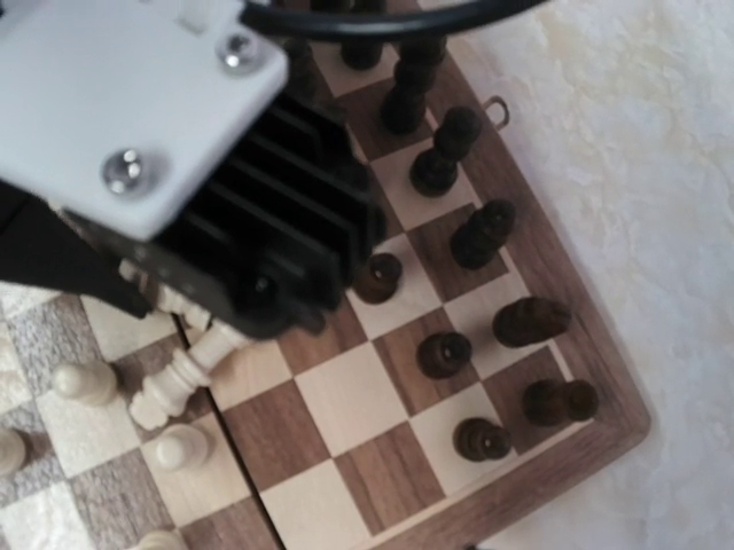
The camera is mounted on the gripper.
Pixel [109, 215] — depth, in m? 0.074 metres
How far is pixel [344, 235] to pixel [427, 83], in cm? 13.2 centimetres
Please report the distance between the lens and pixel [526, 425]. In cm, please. 20.5 centimetres
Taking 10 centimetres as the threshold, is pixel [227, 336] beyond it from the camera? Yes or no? yes
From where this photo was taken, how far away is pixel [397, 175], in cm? 22.2 centimetres
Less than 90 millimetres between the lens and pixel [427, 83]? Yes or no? no
